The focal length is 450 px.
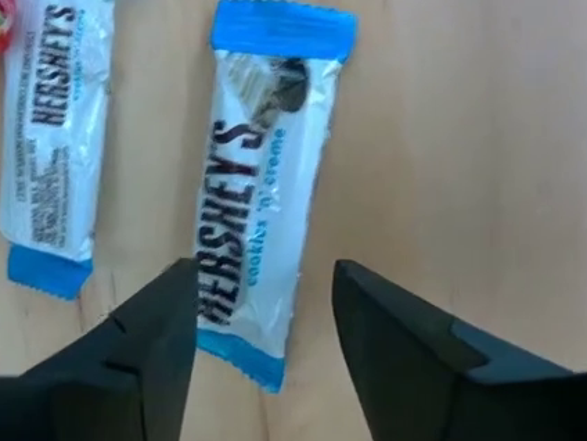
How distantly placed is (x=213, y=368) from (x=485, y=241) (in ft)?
0.250

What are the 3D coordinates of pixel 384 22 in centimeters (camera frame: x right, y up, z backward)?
(2.0, 4.5, -10.5)

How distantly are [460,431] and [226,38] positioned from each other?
90 millimetres

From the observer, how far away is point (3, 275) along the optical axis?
130 mm

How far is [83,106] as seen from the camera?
0.109 meters

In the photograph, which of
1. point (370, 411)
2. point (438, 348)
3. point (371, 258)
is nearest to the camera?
point (438, 348)

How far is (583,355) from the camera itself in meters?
0.110

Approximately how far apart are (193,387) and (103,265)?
0.141 feet

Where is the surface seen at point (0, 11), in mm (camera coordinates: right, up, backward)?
(-75, 54, -105)

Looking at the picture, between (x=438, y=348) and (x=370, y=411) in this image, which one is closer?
(x=438, y=348)

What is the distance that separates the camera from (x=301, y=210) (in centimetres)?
10.7

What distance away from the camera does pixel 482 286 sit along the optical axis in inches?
4.37

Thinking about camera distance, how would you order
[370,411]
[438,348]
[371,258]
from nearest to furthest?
[438,348] → [370,411] → [371,258]

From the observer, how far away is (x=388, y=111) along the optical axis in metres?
0.108

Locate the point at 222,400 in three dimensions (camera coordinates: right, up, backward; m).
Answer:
(-0.020, -0.050, -0.125)

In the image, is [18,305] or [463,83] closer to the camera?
[463,83]

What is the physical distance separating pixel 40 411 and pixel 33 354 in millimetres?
121

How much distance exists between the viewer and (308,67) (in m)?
0.102

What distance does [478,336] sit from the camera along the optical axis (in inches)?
2.96

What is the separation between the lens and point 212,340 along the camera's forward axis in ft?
0.383

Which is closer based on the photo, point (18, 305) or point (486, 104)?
point (486, 104)

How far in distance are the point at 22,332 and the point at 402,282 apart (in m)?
0.113

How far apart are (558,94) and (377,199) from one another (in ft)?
0.142
